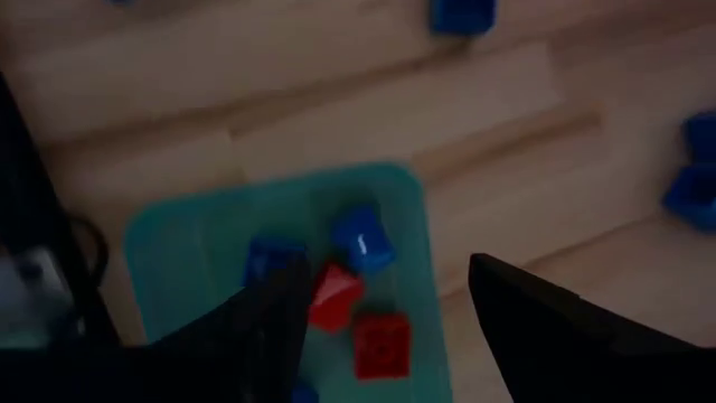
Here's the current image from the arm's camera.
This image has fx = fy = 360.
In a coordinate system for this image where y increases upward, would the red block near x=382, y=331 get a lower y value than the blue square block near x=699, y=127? yes
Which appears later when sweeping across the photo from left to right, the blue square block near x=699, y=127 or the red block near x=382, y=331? the blue square block
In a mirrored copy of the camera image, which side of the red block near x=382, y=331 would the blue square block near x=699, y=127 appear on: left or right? left
